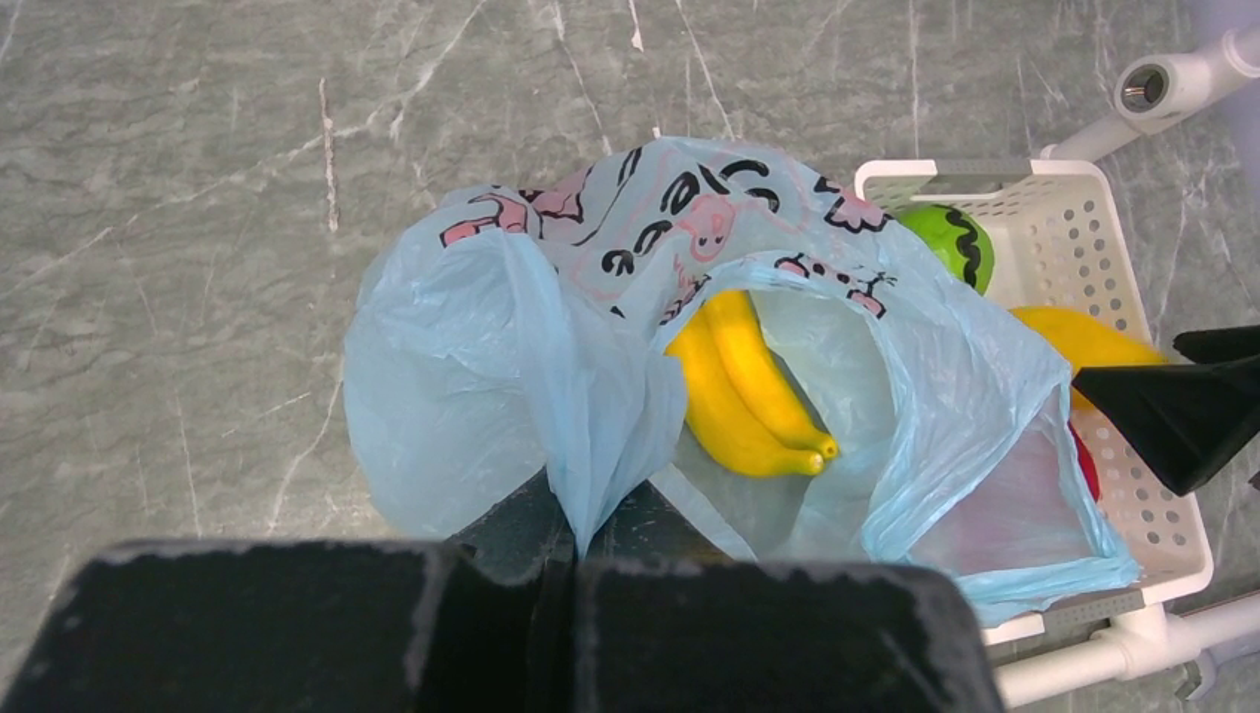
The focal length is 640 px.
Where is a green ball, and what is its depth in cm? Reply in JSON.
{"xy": [947, 229], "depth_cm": 44.4}
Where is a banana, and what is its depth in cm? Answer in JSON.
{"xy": [742, 444], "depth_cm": 38.3}
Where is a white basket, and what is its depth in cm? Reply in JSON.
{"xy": [1039, 204], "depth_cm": 49.1}
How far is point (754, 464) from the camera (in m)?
0.378
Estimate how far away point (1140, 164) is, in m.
0.589
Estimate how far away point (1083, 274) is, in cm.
46.9
